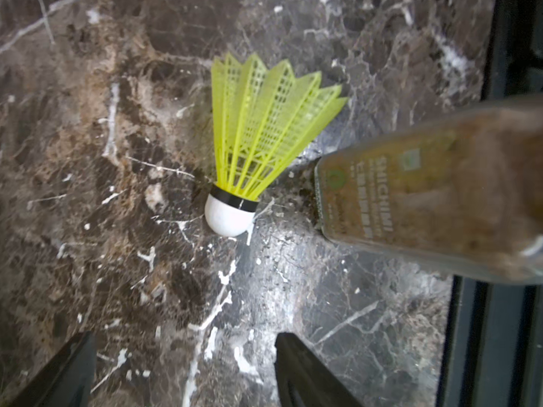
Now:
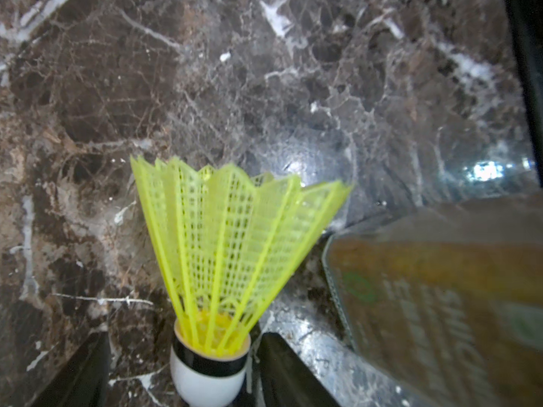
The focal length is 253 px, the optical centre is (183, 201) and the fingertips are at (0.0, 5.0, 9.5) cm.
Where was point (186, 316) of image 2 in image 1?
[229, 166]
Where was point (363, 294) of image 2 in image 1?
[336, 182]
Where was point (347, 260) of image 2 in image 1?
[331, 162]
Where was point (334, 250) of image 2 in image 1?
[324, 161]
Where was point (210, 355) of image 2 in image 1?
[238, 193]
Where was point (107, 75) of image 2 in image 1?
[187, 3]
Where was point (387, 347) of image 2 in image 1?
[343, 214]
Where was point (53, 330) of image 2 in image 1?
[123, 181]
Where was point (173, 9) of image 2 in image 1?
out of view
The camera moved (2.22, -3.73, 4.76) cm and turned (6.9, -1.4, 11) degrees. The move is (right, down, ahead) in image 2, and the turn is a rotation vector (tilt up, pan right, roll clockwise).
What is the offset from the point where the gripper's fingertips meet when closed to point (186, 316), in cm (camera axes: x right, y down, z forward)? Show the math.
Same point in image 1: (229, 166)
Lens distortion: small
Without the rotation = (229, 166) rotated by (-6.9, 1.4, -11) degrees = (230, 188)
Parallax in y = 188 − 316 = -128 px
Pixels from centre = 188 − 201 = -13 px
Depth = (focal length × move down − pixels from centre × move ahead) / parallax = (253 × (-3.73) − (-13) × 4.76) / (-128) = (-943.69 − (-61.88)) / (-128) = -881.81 / (-128) = 6.9 cm
Right of the camera ≈ 0.1 cm
Down from the camera ≈ 2.9 cm
Offset = (right, down, depth) − fingertips = (0.1, 2.9, 6.9) − (0.0, 5.0, 9.5) = (0.1, -2.1, -2.6) cm
Between the fingers? no
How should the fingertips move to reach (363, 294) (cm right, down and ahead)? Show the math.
Same point in image 1: (336, 182)
Lens distortion: small
Without the rotation = (336, 182) rotated by (-6.9, 1.4, -11) degrees = (340, 183)
Parallax in y = 183 − 294 = -111 px
Pixels from centre = 183 − 201 = -18 px
Depth = (focal length × move down − pixels from centre × move ahead) / parallax = (253 × (-3.73) − (-18) × 4.76) / (-111) = (-943.69 − (-85.68)) / (-111) = -858.01 / (-111) = 7.7 cm
Right of the camera = (x − centre x) × depth / focal length = (363 − 183) × 7.7 / 253 = 5.5 cm
Down from the camera = (y − centre y) × depth / focal length = (294 − 201) × 7.7 / 253 = 2.8 cm
Offset = (right, down, depth) − fingertips = (5.5, 2.8, 7.7) − (0.0, 5.0, 9.5) = (5.5, -2.2, -1.8) cm
Between the fingers? no
